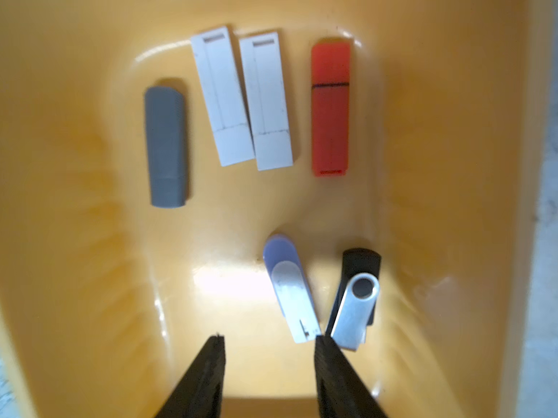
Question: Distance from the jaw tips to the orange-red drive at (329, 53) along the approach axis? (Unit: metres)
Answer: 0.060 metres.

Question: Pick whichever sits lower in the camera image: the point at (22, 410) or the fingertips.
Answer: The point at (22, 410).

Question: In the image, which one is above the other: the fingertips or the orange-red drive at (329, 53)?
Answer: The orange-red drive at (329, 53).

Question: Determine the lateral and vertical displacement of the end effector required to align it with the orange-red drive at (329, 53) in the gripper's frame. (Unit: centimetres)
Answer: Right 2.9 centimetres; up 9.8 centimetres.

